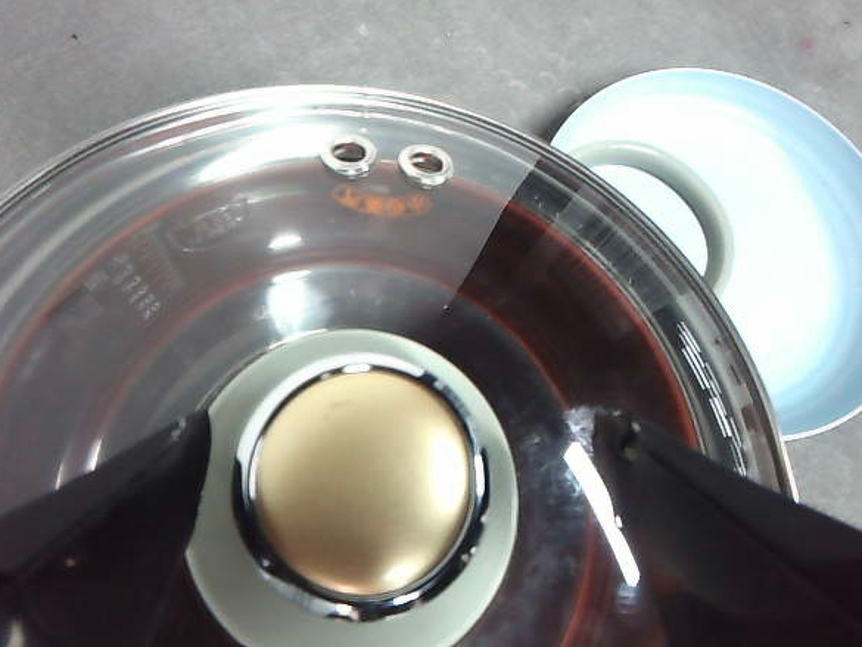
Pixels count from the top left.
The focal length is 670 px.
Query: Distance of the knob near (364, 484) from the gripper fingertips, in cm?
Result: Distance is 1.9 cm.
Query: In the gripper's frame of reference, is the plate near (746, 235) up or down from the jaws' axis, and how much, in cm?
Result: Move 2.6 cm down.
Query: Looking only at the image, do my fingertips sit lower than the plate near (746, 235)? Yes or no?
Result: Yes.
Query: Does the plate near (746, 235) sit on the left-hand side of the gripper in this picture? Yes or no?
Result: No.
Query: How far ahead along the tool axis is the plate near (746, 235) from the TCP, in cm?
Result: Still 23.8 cm.
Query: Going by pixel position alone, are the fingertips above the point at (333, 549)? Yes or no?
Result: Yes.
